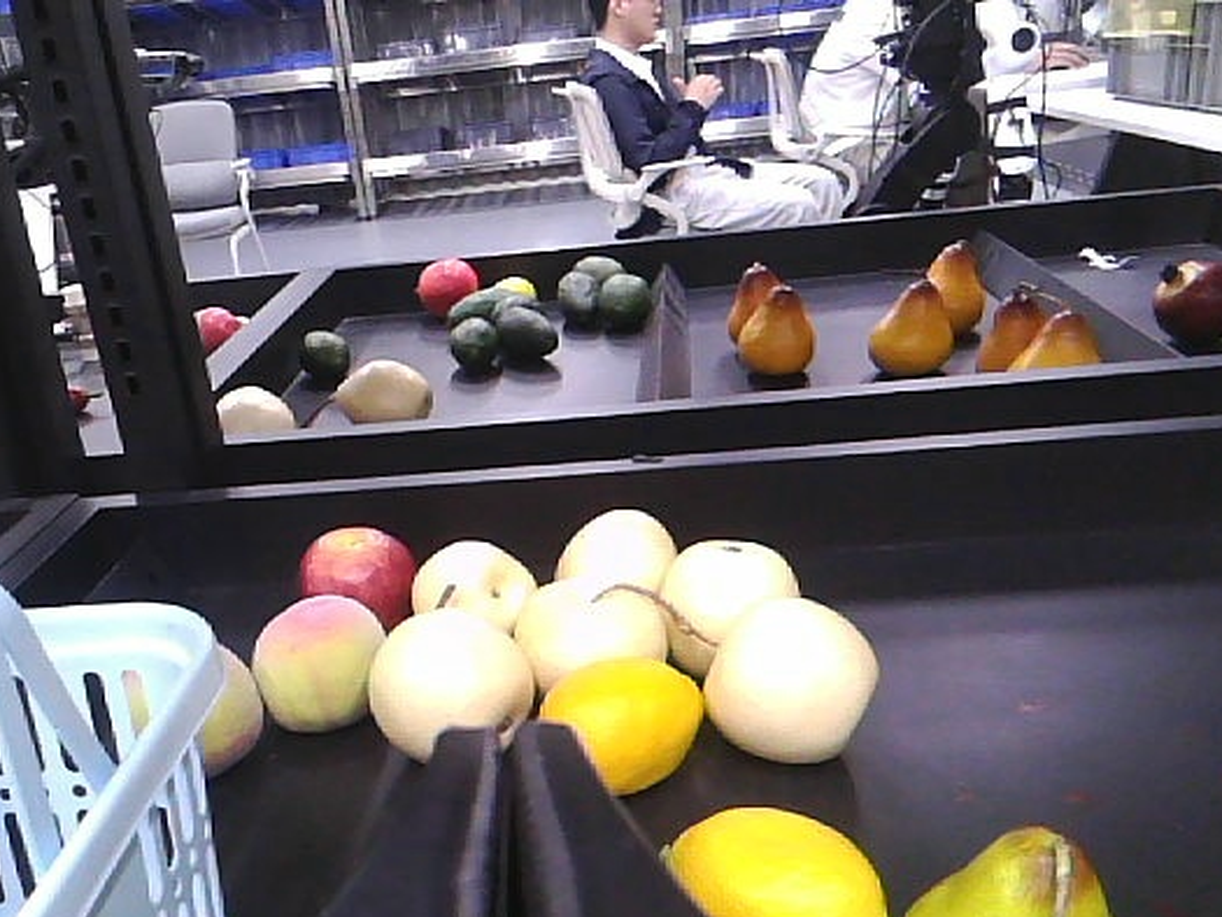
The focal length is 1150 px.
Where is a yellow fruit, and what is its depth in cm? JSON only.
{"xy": [634, 711], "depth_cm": 54.8}
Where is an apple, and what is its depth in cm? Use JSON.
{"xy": [359, 564], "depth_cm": 70.9}
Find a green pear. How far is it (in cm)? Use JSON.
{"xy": [1022, 908], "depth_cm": 37.6}
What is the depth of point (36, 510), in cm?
84.3
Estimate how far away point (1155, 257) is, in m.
1.420
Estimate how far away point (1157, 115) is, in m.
2.146
